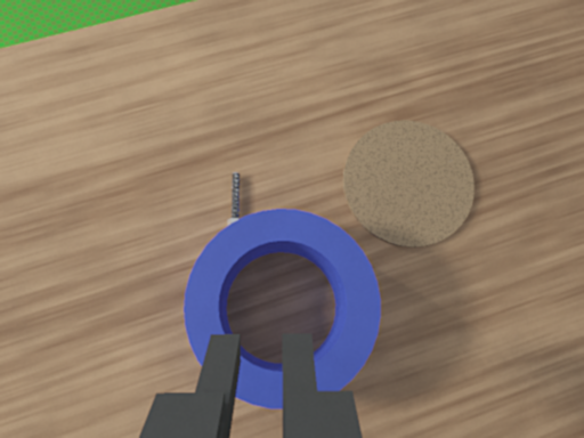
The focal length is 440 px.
Query: From where this photo was taken, how far away is point (221, 151)? A rough figure will do.
Result: about 33 cm
Query: How far off is the bolt at pixel (235, 197) from whoever took this picture? A rough figure will do.
Result: about 32 cm
Query: Checking: how far is the coaster at pixel (408, 184) from my camera right now? A rough figure will do.
Result: about 33 cm
Query: dist the coaster at pixel (408, 184) to the bolt at pixel (235, 197)? A rough figure will do.
Result: about 13 cm
Query: how far apart point (376, 8) and point (199, 148)
A rough figure will do.
Result: about 19 cm
Query: Estimate how far from the lens point (97, 335) is. A rough figure will do.
Result: about 30 cm
Query: I'd like the distance from the camera to point (376, 8). A rough figure will do.
Result: about 36 cm
Query: For the log: distance between point (97, 335) and point (221, 151)? A rough figure will do.
Result: about 15 cm
